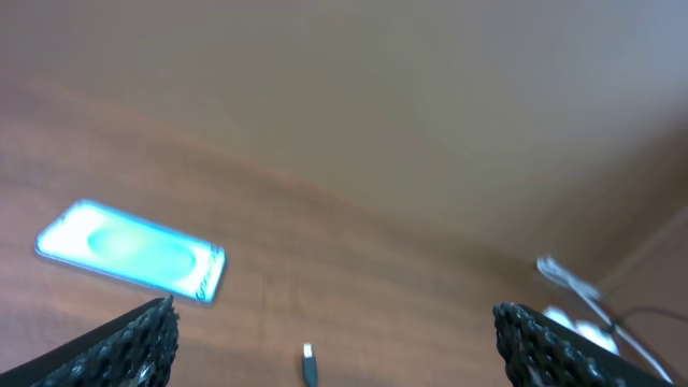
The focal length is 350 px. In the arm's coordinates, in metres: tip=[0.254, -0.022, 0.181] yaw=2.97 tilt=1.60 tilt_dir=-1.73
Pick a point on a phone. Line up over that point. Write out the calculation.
Phone: at (101, 240)
Spot straight below the gripper: below the picture
Gap right in the picture: about -0.150 m
Gap up in the picture: about 0.196 m
Picture right, in the arm's axes = (cos(yaw), sin(yaw)) = (cos(2.97), sin(2.97)) = (-0.985, 0.171)
Picture up, in the arm's axes = (-sin(yaw), cos(yaw)) = (-0.171, -0.985)
Move = gap right * picture right + gap up * picture up = -0.150 * (-0.985, 0.171) + 0.196 * (-0.171, -0.985) = (0.114, -0.219) m
New position = tip + move = (0.254, -0.022) + (0.114, -0.219) = (0.368, -0.241) m
Distance to move = sqrt(0.114^2 + (-0.219)^2) = 0.247 m
Already lined up (within 0.02 m)? 0.247 >= 0.02, so no
